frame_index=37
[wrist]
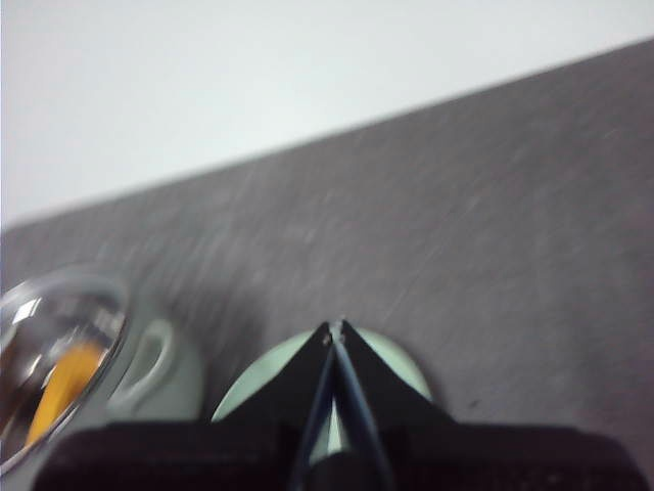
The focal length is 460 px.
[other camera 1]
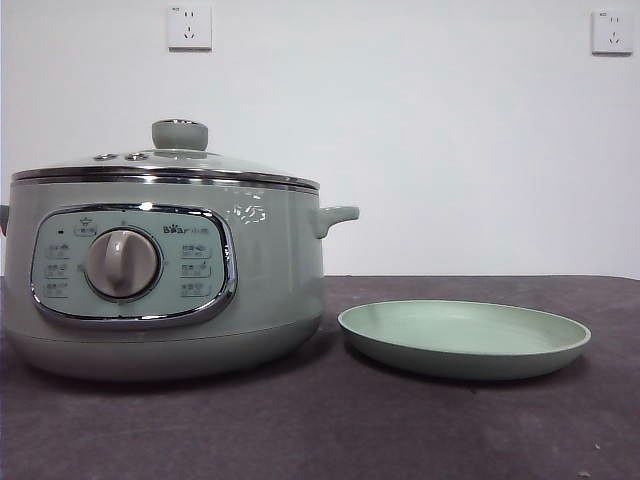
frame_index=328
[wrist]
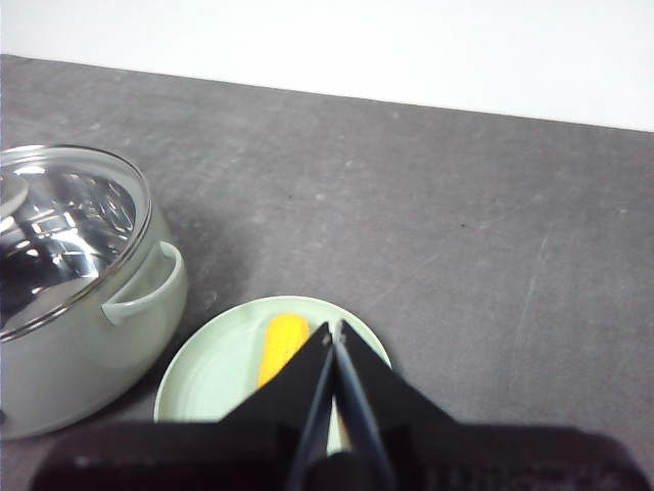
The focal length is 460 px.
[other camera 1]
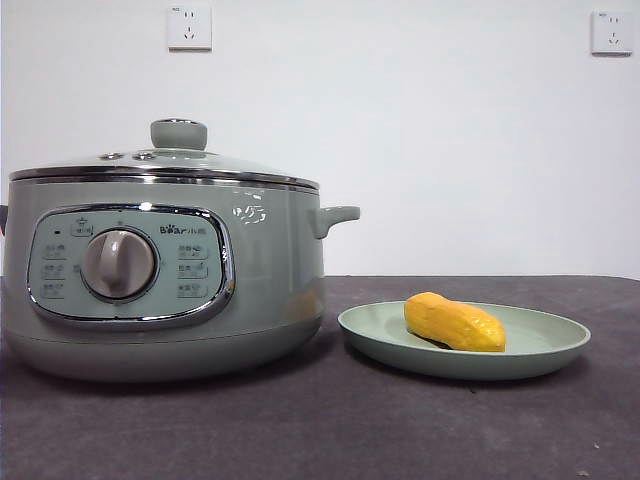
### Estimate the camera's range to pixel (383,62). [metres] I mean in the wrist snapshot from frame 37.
Roughly 0.717 m.

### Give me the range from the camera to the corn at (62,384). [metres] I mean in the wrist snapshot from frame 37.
About 0.429 m from the camera.

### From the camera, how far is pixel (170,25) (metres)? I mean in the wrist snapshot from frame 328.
About 0.815 m.

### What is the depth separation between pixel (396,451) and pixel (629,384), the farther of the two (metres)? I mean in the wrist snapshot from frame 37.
Pixel (629,384) is 0.267 m farther back.

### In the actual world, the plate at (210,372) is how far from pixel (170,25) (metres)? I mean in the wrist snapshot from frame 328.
Roughly 0.662 m.

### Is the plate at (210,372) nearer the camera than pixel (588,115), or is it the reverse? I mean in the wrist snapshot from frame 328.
The plate at (210,372).

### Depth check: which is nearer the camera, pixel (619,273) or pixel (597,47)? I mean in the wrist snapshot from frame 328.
That would be pixel (619,273).

